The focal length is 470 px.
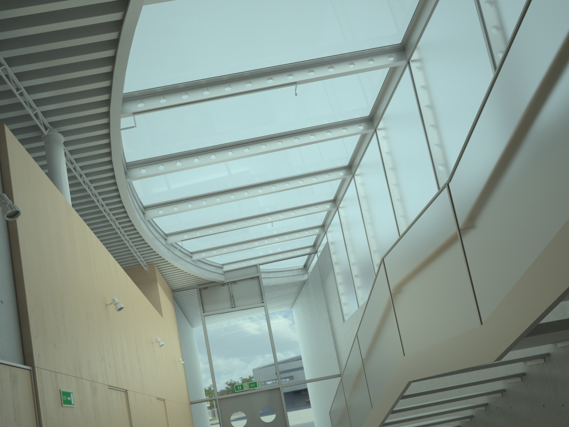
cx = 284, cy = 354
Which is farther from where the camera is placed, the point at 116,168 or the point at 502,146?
the point at 116,168

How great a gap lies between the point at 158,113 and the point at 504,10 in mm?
4562

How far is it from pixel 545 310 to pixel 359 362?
3.90 meters

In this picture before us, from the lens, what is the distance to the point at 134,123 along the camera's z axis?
6345 mm

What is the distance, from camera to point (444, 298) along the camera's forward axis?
11.6ft

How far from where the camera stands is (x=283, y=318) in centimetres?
1486

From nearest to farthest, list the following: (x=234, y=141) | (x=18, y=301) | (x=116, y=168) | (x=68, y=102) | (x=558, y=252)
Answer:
(x=558, y=252) → (x=18, y=301) → (x=68, y=102) → (x=116, y=168) → (x=234, y=141)

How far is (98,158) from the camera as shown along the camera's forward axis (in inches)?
265

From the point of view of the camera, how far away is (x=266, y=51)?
6188 millimetres

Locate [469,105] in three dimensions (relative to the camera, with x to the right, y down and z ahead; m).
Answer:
(2.16, -2.91, 5.51)

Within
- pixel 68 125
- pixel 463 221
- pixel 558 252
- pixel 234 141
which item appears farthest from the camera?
pixel 234 141

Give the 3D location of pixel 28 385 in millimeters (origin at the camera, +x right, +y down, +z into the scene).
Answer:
(-1940, 233, 3579)

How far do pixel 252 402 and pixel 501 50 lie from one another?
11.2 m

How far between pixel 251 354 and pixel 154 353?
18.2 feet

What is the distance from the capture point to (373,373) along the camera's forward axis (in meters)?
5.74

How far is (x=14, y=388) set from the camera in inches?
132

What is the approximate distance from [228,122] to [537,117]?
6.19 meters

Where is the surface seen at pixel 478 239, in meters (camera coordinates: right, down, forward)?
(1.21, -0.72, 2.95)

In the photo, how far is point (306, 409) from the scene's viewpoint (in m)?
14.5

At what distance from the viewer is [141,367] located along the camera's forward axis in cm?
786

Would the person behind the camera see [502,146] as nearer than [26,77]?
Yes

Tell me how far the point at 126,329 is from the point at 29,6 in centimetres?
404

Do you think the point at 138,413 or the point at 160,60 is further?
the point at 138,413
